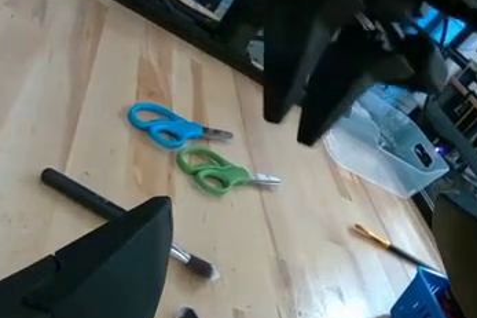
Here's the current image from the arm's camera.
Straight-line range from the fingertips to the handle at <77, 193>: 23.2 centimeters.
